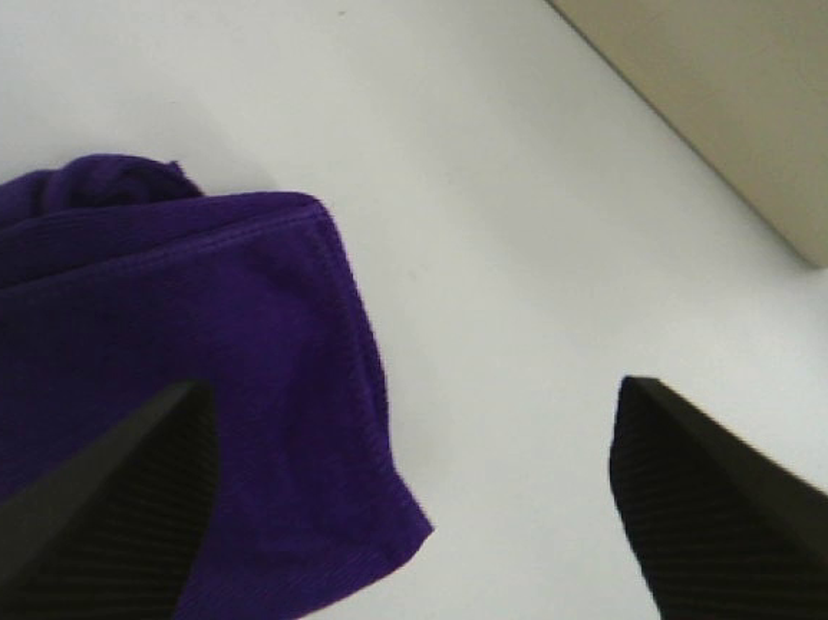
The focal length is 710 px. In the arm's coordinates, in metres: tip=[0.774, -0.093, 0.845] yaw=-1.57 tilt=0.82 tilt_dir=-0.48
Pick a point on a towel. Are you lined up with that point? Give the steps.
Towel: at (145, 304)
Where the gripper would land, going straight down: (228, 458)
Gap right in the picture ≈ -0.031 m
Gap up in the picture ≈ 0.045 m
Picture right, in the arm's axes = (cos(yaw), sin(yaw)) = (cos(-1.57), sin(-1.57)) = (0.001, -1.000)
Picture up, in the arm's axes = (-sin(yaw), cos(yaw)) = (1.000, 0.001)
Move = gap right × picture right + gap up × picture up = -0.031 × (0.001, -1.000) + 0.045 × (1.000, 0.001) = (0.045, 0.031) m
Goal = tip + move = (0.774, -0.093) + (0.045, 0.031) = (0.819, -0.062) m
Length of the move = √(0.045² + 0.031²) = 0.055 m
Lined up (within 0.02 m)? 0.055 ≥ 0.02, so no
